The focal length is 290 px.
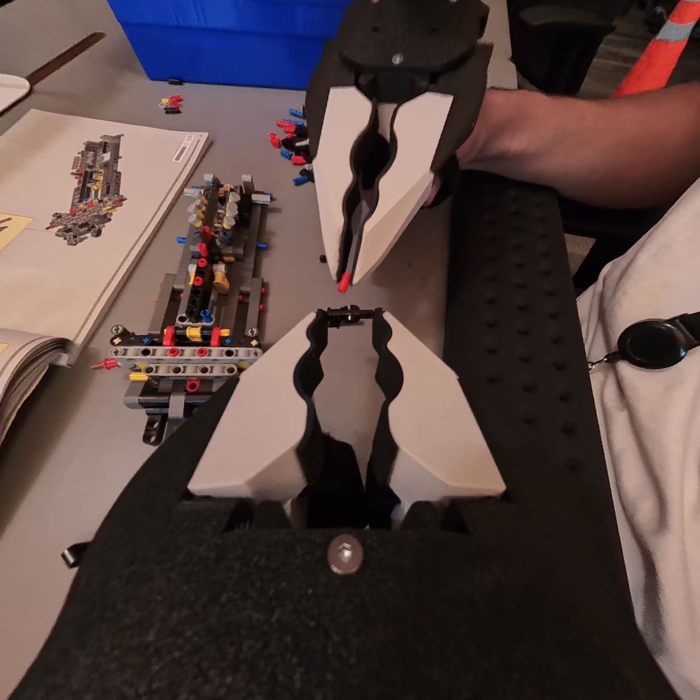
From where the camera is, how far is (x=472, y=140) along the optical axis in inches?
8.30

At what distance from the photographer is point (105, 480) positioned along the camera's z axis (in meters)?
0.169

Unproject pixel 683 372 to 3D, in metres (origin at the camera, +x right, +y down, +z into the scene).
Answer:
(0.203, 0.014, 0.179)

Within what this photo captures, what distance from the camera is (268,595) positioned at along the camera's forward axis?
0.147 ft

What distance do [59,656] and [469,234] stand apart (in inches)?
11.56

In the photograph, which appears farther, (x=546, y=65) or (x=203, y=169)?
(x=546, y=65)

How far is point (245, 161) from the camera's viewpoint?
0.306 m

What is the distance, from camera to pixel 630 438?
19.2 centimetres

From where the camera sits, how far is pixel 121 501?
0.200ft

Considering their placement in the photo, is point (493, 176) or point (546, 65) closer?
point (493, 176)

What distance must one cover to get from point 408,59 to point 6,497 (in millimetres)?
315

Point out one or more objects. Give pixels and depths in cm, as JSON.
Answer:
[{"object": "grey red-tipped axle", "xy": [343, 282], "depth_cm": 14.9}, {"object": "grey table", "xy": [94, 492], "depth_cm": 16.6}, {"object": "half-built toy-brick chassis", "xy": [204, 303], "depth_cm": 19.6}, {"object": "traffic cone", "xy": [662, 49], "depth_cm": 129.8}]

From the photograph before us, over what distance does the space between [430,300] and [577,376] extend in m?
0.114

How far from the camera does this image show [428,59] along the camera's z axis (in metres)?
0.145

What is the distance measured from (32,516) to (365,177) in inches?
10.87

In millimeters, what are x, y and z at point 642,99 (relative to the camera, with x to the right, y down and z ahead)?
(255, -218, 256)

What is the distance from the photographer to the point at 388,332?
0.118 metres

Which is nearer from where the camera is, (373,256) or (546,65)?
(373,256)
